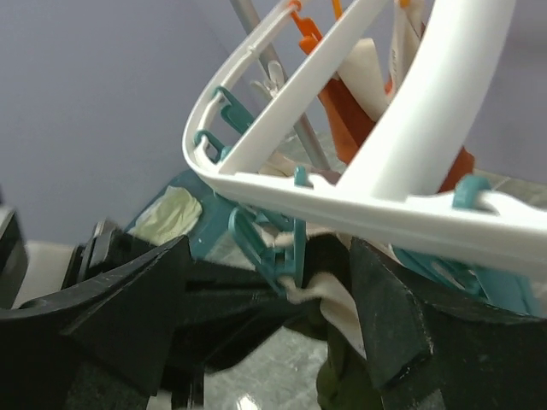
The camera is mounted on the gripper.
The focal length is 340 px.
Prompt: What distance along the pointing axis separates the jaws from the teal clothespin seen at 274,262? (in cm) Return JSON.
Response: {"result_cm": 1.0}

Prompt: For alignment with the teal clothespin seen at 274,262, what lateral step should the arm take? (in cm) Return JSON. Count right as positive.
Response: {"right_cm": 0.2}

